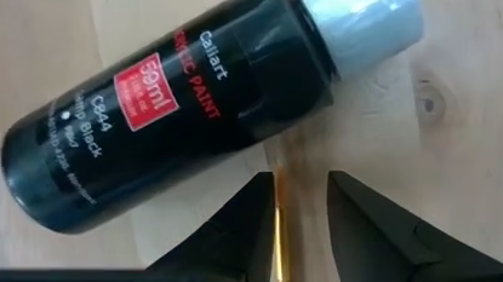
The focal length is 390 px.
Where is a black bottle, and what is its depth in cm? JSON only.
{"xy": [229, 79], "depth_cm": 8.1}
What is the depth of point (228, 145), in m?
0.087
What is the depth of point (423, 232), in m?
0.070
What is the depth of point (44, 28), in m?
0.118
